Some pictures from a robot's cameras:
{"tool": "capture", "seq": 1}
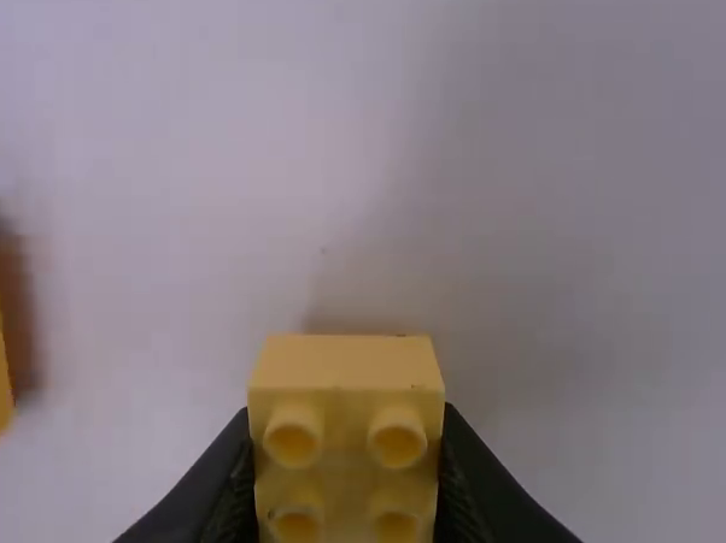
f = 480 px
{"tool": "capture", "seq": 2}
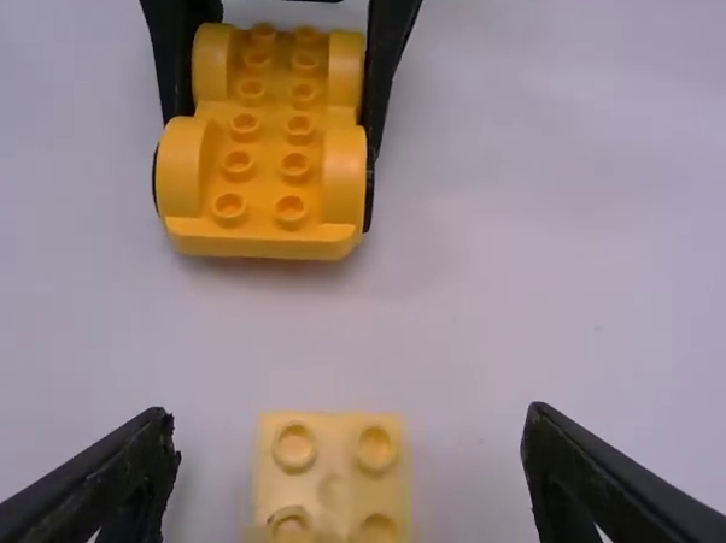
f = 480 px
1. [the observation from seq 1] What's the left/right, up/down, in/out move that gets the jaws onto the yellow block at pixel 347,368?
In gripper coordinates, the offset from the fingertips to the yellow block at pixel 347,368 is 0.0 centimeters to the left, 2.1 centimeters up and 0.6 centimeters back.
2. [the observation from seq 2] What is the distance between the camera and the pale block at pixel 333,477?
The depth of the pale block at pixel 333,477 is 9.4 centimeters.
